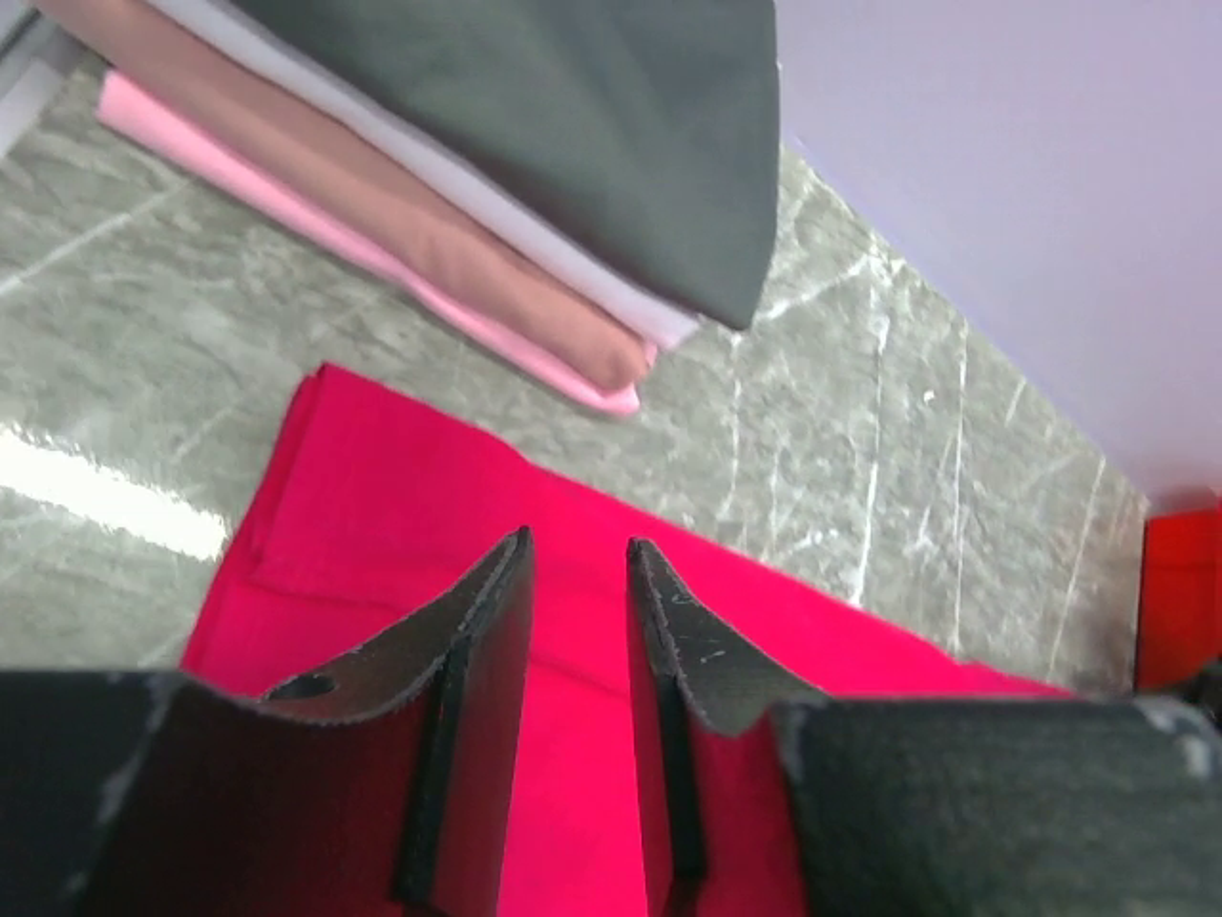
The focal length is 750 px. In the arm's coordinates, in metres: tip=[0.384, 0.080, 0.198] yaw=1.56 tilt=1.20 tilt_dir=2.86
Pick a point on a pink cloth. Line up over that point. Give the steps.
Pink cloth: at (128, 109)
Where the gripper would land: (337, 592)
Gap right in the image ≈ -0.094 m
Gap up in the image ≈ 0.166 m
Image right, in the arm's axes = (cos(yaw), sin(yaw)) = (cos(1.56), sin(1.56)) = (0.011, 1.000)
Image up, in the arm's axes = (-sin(yaw), cos(yaw)) = (-1.000, 0.011)
Move = gap right × image right + gap up × image up = -0.094 × (0.011, 1.000) + 0.166 × (-1.000, 0.011) = (-0.167, -0.092) m
Goal = tip + move = (0.384, 0.080) + (-0.167, -0.092) = (0.217, -0.012) m
Length of the move = √((-0.167)² + (-0.092)²) = 0.191 m
Lined up to begin with (within 0.02 m)? 0.191 ≥ 0.02, so no
